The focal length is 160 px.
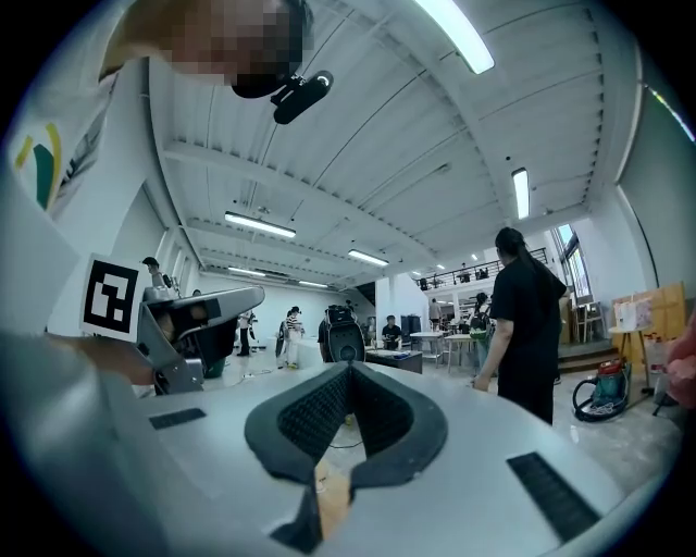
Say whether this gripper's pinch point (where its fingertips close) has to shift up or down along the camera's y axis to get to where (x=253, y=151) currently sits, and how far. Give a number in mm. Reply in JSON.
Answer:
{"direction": "up", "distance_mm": 1533}

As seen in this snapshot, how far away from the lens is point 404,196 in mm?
2224

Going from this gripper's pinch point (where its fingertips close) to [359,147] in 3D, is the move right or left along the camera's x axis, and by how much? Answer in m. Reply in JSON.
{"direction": "right", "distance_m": 0.102}

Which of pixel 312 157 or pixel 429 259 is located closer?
pixel 312 157

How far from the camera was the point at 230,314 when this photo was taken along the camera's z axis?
0.147 meters

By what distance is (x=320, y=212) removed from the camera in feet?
8.624

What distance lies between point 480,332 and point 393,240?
247.3 cm

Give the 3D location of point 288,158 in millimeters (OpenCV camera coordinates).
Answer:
(-727, -1430, 1604)

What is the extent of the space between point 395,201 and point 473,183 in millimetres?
1195

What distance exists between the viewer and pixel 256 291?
180mm

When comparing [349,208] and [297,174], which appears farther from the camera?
[349,208]

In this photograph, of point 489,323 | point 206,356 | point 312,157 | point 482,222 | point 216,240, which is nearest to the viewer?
point 206,356

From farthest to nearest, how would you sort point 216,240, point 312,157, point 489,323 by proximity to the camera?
1. point 216,240
2. point 489,323
3. point 312,157

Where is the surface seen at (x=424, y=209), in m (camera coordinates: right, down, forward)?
(1.230, -1.175, 2.478)

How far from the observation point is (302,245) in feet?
12.301

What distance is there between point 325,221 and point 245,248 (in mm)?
2420

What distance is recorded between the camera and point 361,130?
1309 mm

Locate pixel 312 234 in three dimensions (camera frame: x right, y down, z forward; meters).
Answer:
(-0.790, -0.947, 3.299)

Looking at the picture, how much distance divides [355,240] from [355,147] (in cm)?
215.7

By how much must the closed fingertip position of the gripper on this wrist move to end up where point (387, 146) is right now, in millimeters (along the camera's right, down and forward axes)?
(409, -1509, 1371)

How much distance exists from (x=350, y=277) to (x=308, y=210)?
3067mm

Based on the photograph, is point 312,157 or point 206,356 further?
point 312,157

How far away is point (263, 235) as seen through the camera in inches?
127.95

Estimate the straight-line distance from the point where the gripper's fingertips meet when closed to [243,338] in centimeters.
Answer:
538.8

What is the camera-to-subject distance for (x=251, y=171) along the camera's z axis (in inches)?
61.92

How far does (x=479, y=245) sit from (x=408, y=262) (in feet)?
6.250

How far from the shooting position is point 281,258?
14.440ft
